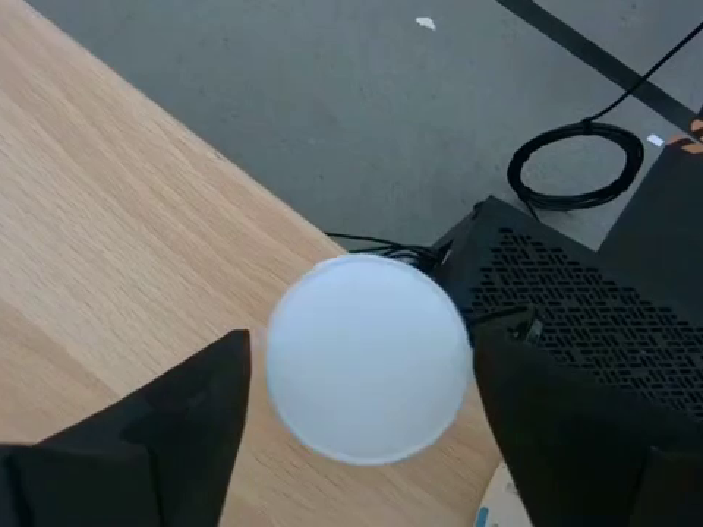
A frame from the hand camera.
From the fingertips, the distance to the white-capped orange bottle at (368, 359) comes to 0.9 centimetres.
